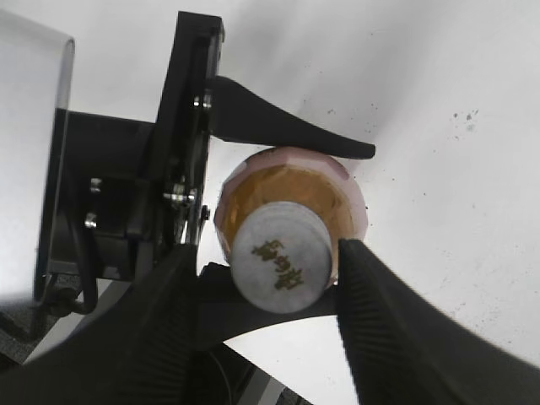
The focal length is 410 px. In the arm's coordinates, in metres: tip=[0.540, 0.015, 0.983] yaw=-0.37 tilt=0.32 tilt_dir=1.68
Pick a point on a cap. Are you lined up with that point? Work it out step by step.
Cap: pixel (283, 262)
Where the gripper would land: (268, 274)
Error right in the image ≈ 0.005 m
Error up in the image ≈ 0.006 m
Image right, in the arm's axes = (cos(yaw), sin(yaw)) = (cos(-0.37), sin(-0.37)) = (0.932, -0.362)
Image up, in the arm's axes = (-sin(yaw), cos(yaw)) = (0.362, 0.932)
Move = error right * image right + error up * image up = 0.005 * (0.932, -0.362) + 0.006 * (0.362, 0.932) = (0.007, 0.004) m
Target = tip + move = (0.540, 0.015) + (0.007, 0.004) = (0.547, 0.019) m
Distance to move = sqrt(0.007^2 + 0.004^2) = 0.008 m
Lined up (within 0.02 m)? 0.008 < 0.02, so yes
